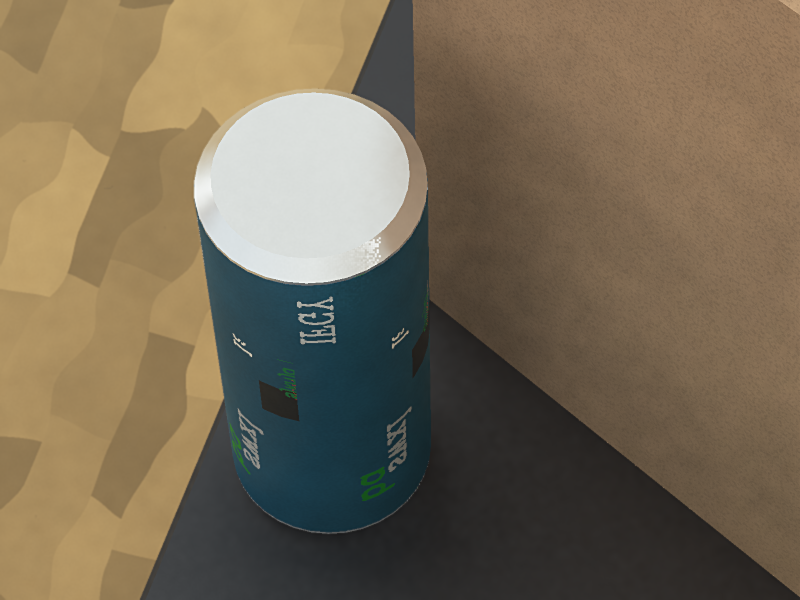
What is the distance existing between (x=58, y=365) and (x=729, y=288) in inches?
35.12

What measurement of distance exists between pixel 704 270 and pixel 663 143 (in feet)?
0.129

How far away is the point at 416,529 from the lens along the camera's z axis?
0.702 metres

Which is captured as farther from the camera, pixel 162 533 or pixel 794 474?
pixel 162 533

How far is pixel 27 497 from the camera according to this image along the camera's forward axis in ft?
4.651

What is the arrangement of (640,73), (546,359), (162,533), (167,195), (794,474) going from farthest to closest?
(167,195), (162,533), (546,359), (794,474), (640,73)

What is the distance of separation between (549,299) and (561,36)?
4.37 inches

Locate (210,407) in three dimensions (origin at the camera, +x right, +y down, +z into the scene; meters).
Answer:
(-0.103, 0.058, 1.444)

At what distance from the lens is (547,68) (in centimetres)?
60.2

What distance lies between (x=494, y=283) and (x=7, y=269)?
0.829 meters

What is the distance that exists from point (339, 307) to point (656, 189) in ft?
0.251

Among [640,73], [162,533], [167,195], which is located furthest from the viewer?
[167,195]

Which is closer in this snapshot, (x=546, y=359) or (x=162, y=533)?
(x=546, y=359)

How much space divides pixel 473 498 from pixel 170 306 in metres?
0.786

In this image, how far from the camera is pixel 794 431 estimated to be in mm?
631

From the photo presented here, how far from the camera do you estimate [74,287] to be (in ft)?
4.872

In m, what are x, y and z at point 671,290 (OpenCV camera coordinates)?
(0.064, -0.002, 0.629)

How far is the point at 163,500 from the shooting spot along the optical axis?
141.6 centimetres

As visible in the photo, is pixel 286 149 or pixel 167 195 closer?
pixel 286 149

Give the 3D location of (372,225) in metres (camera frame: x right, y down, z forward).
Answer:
(-0.006, -0.017, 0.593)

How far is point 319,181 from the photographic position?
59.9 cm

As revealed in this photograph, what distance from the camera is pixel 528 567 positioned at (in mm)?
696

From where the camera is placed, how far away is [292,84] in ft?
5.101
